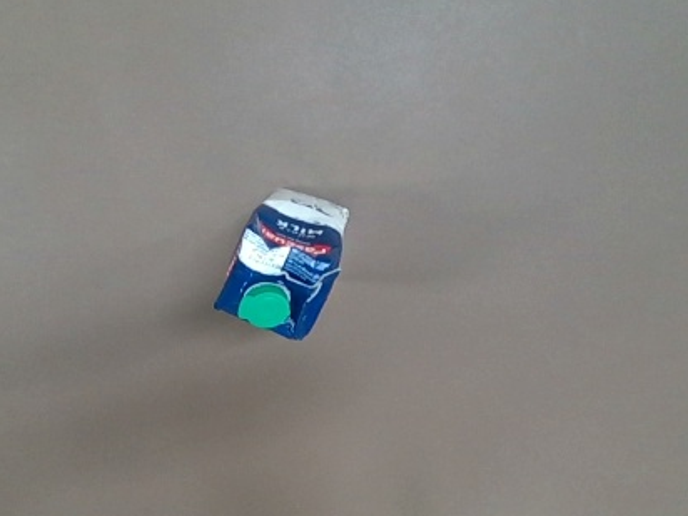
> What depth would a depth sensor at the camera report for the green cap at x=263, y=306? Tell me briefly.
The green cap at x=263, y=306 sits about 17.4 inches away.
> So which is further, pixel x=309, y=281 or pixel x=29, y=393? Tell me briefly.
The more distant is pixel x=29, y=393.
> The green cap at x=263, y=306 from pixel x=29, y=393, distance? Tell me briefly.
Around 14.0 inches.
> What is the depth value of pixel x=426, y=32? Tell me briefly.
The depth is 24.0 inches.
> is pixel x=490, y=388 further away than 20 inches from cam
True or false?
True
> Not the pixel distance, the real one: how far is pixel x=490, y=388 from pixel x=426, y=32? Tell me briefly.
~13.7 inches
> i need the depth for pixel x=526, y=316
Tell me briefly.
Somewhere near 25.8 inches.
> Compute the norm of the vector from pixel x=40, y=329 to pixel x=526, y=316. Tell me briefly.
approx 19.3 inches
